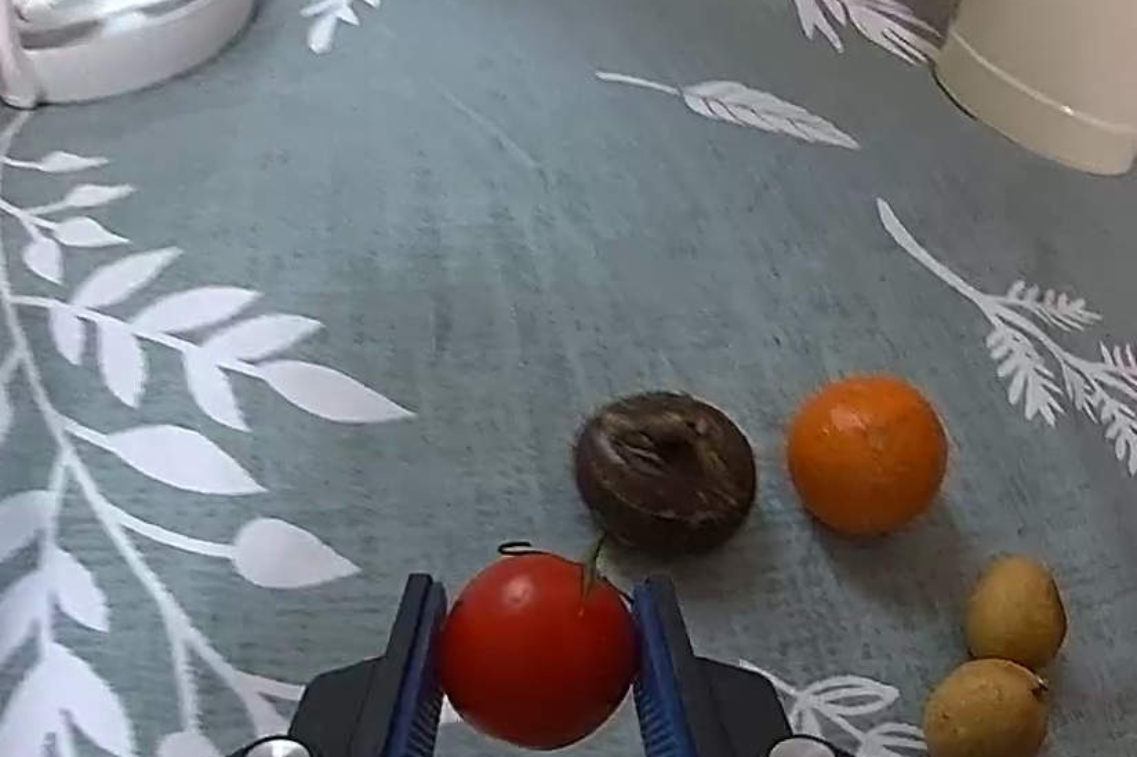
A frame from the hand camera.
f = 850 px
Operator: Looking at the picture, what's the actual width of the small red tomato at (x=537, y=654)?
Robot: 3 centimeters.
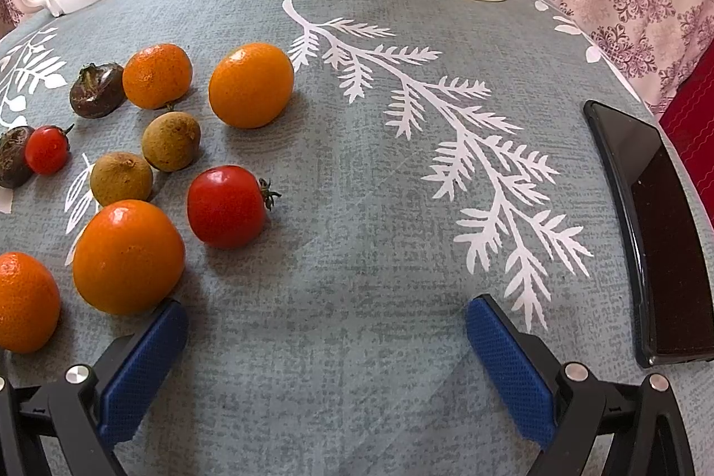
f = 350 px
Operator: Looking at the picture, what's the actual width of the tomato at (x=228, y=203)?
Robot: 3 centimeters.
